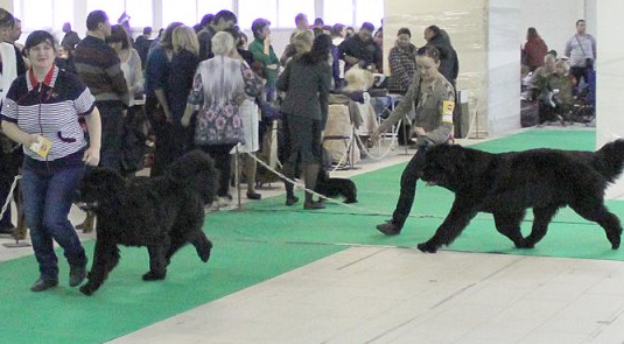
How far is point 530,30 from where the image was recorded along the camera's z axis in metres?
22.8

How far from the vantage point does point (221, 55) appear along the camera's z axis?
1013 cm

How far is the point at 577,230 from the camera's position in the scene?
382 inches

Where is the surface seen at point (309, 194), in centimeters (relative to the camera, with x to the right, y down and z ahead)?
(-2, 19, 1090)

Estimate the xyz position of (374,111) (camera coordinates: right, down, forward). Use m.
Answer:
(0.81, -0.78, 16.13)

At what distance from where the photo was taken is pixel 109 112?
9461mm

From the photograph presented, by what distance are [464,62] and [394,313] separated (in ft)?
39.9

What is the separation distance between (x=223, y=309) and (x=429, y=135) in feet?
8.37

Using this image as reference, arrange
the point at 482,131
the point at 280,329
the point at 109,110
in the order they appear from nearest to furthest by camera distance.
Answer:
the point at 280,329
the point at 109,110
the point at 482,131

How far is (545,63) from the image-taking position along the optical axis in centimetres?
2153

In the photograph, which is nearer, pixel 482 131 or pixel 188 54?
pixel 188 54

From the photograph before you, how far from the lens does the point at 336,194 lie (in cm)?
1115

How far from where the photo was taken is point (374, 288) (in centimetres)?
753

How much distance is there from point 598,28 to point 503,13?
3.88m

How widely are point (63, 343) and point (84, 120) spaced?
6.27 feet

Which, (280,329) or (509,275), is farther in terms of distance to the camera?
(509,275)

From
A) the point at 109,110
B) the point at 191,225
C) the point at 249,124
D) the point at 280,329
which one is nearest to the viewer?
the point at 280,329

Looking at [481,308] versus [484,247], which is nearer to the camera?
[481,308]

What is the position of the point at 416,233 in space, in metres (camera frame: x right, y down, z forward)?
(0.80, 0.47, 9.64)

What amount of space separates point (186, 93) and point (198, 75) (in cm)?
35

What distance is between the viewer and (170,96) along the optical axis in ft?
34.2

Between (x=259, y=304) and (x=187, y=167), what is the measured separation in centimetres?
108

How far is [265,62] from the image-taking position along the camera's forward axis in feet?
44.2
